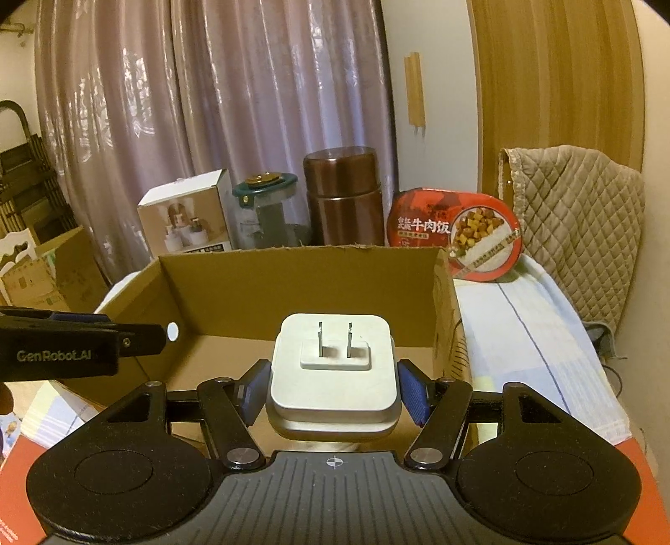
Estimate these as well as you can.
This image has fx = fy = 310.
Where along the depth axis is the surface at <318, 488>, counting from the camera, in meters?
0.049 m.
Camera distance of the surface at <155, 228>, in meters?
0.408 m.
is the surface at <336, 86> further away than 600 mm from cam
Yes.
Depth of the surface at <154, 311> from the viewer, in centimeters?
33.6 cm.
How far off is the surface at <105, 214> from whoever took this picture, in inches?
52.3 in.
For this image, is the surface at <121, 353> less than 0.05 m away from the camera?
No.
